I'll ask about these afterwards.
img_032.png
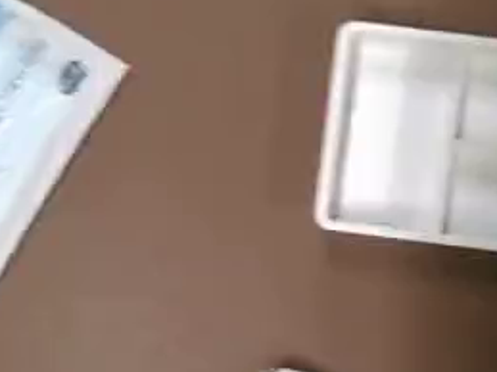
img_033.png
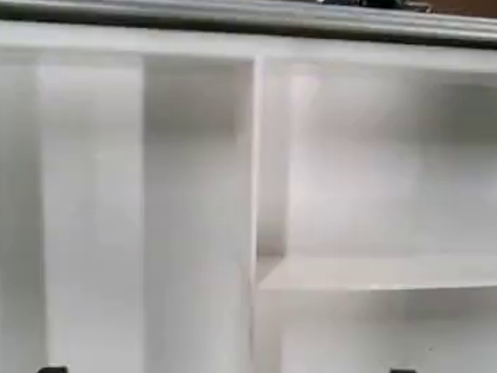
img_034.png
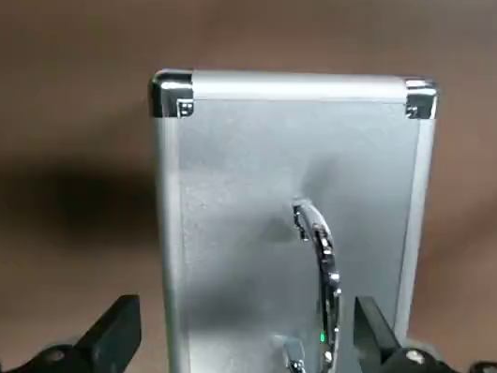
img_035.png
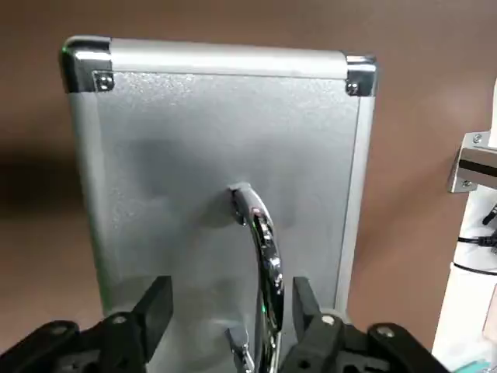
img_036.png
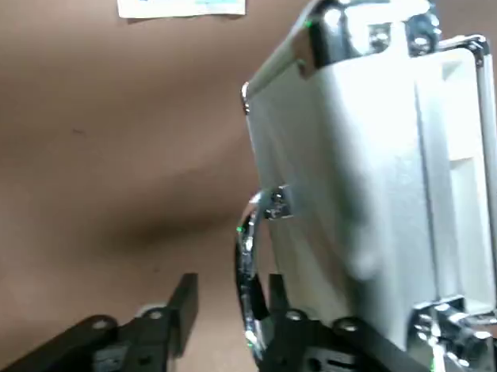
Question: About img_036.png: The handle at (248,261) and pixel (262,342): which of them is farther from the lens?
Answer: The handle at (248,261)

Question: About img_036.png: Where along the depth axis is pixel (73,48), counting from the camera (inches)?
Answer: Around 14.6 in

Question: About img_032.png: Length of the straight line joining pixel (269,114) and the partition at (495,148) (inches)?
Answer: Around 6.6 in

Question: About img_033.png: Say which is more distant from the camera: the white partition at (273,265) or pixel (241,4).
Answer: The white partition at (273,265)

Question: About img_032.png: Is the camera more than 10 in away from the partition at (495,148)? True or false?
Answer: True

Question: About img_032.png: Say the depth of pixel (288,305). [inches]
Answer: Around 21.9 in

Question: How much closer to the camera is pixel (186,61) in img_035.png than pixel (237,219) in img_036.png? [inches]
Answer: 10.1 in

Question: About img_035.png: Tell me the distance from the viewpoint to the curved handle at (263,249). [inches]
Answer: Around 5.0 in

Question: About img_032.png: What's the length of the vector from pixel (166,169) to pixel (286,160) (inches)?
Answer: Around 3.6 in

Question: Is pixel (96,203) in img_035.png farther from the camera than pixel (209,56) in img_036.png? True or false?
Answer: False

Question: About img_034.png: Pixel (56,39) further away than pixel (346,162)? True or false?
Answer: True

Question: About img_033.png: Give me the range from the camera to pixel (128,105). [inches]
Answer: Around 6.9 in

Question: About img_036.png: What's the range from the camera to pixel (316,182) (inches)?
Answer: Around 5.5 in

